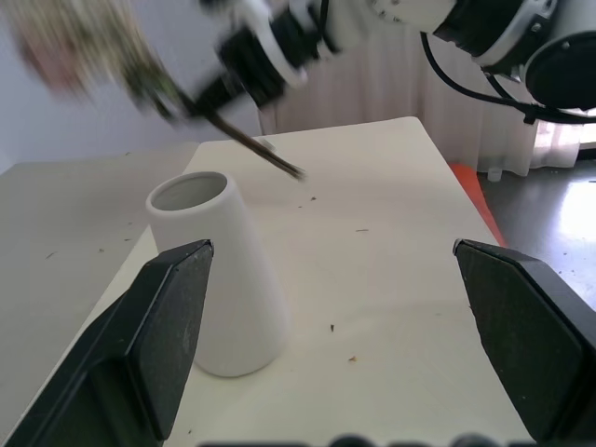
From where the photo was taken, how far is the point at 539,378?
0.068 meters

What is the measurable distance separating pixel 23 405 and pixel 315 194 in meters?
0.352

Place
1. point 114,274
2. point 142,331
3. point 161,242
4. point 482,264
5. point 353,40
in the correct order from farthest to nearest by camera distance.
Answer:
point 114,274 → point 353,40 → point 161,242 → point 482,264 → point 142,331

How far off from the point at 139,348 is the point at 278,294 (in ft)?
0.741

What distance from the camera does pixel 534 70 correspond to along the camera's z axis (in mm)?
259

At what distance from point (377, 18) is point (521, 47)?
10.7 centimetres

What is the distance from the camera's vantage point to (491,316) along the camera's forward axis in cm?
8.5

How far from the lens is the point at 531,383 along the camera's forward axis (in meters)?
0.071

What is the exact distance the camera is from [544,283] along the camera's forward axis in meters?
0.070

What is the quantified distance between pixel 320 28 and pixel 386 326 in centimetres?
24.0

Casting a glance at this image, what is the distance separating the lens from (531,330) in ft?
0.230

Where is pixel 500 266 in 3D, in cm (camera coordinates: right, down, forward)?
(4.5, 0.9, 8.0)

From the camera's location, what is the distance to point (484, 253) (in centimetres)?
8.8

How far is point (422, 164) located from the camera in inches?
19.81

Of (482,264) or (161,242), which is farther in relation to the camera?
(161,242)

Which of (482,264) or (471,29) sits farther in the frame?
(471,29)

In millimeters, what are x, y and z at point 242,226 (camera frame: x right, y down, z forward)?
(-36, 0, 237)

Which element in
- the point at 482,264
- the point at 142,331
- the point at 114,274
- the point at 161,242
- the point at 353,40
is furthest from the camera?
the point at 114,274

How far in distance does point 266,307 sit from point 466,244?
18.7 cm

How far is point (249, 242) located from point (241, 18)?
0.178 m

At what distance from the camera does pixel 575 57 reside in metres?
0.243

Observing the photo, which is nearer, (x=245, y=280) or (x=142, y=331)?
(x=142, y=331)

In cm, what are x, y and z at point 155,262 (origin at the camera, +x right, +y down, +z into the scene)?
(-3.1, 0.8, 7.9)
